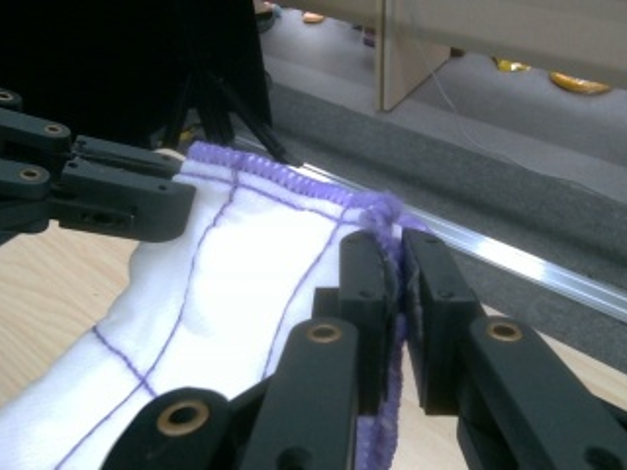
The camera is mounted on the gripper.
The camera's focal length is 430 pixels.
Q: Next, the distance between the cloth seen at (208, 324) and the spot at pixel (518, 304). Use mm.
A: Approximately 1106 mm
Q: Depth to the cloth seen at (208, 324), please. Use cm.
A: Approximately 15.0 cm
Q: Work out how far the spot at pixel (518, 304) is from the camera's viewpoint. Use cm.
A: Approximately 108.1 cm
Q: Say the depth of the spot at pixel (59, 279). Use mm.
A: Approximately 472 mm
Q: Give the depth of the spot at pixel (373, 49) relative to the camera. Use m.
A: Approximately 2.085 m
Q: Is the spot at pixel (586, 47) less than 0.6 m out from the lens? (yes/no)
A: No
